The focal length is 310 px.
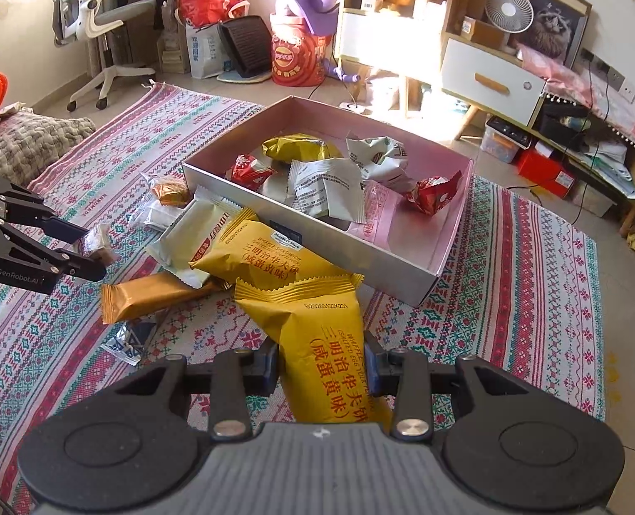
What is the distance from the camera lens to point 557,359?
0.215m

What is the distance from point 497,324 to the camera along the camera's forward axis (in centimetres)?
23.8

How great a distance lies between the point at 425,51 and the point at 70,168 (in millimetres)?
1090

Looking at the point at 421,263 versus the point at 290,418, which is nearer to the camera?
the point at 290,418

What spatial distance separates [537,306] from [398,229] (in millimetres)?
167

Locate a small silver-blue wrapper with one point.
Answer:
[129,343]

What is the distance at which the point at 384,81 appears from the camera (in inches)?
42.51

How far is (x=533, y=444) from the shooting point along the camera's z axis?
41 millimetres

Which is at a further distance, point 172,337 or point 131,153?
point 131,153

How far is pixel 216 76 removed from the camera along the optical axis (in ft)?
4.424

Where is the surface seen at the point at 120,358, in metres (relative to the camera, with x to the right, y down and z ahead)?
(-0.147, 0.074, 0.188)

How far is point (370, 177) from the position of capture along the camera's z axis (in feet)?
0.965

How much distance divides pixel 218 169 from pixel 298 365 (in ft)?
0.906

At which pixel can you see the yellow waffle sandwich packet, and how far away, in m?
[323, 345], 0.109 m

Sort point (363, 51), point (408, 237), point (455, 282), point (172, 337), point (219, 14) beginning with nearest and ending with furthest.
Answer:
point (172, 337) → point (455, 282) → point (408, 237) → point (363, 51) → point (219, 14)

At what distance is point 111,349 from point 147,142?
1.028 feet

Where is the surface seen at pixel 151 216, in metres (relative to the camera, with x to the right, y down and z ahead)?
(-0.163, -0.041, 0.271)

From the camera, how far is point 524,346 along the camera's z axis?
0.739 ft

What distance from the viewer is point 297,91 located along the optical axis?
1224 millimetres

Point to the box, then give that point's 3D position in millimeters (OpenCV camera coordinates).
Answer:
(364,254), at (35, -3, 229)
